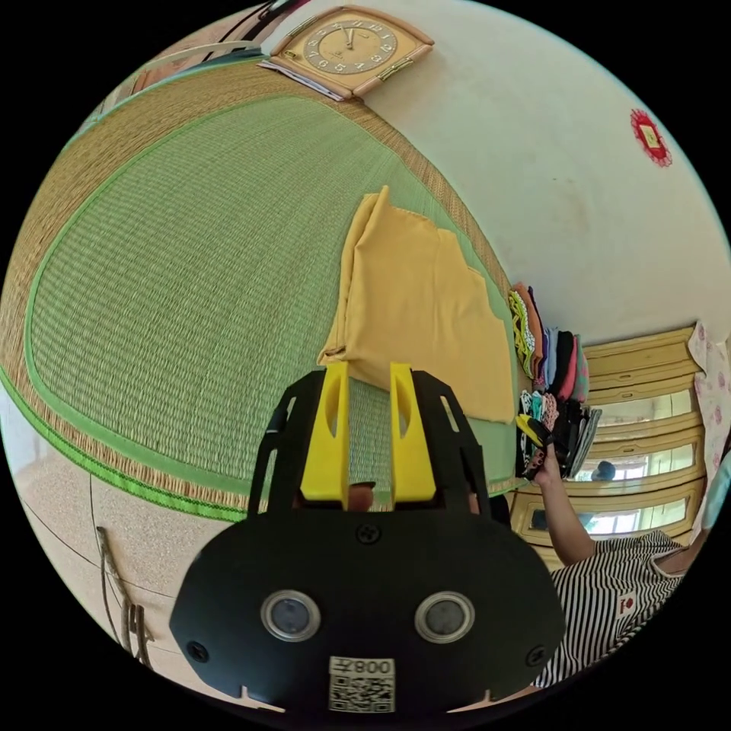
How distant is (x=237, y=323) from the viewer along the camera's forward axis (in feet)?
0.606

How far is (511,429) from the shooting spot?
714 mm

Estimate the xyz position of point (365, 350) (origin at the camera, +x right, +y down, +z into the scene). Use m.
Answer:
(-0.005, -0.025, 0.260)

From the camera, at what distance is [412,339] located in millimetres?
328

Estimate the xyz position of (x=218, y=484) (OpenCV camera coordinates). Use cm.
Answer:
(-13.7, 10.4, 15.0)

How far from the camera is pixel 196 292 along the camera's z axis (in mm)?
158

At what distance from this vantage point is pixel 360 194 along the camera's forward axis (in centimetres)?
32.2

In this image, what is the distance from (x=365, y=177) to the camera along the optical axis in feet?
1.104

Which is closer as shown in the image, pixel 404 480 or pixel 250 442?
pixel 404 480

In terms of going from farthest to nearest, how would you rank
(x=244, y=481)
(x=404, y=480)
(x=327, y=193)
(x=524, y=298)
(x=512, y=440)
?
(x=524, y=298) > (x=512, y=440) > (x=327, y=193) > (x=244, y=481) > (x=404, y=480)

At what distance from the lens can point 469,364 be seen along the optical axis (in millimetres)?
457

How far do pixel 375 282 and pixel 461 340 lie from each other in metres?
0.258

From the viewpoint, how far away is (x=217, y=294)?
6.79 inches

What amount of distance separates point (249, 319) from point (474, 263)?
74.9cm

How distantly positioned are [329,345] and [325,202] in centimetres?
23.9

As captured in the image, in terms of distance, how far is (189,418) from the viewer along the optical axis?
145mm

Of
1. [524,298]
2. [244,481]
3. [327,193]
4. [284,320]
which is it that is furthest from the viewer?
[524,298]

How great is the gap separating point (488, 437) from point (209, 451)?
0.613 m

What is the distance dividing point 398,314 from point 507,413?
1.771 feet

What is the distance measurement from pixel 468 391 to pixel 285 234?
0.447m

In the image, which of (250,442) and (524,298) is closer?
(250,442)

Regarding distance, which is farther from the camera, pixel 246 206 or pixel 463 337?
pixel 463 337

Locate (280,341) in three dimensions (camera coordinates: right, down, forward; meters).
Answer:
(-0.094, -0.031, 0.214)
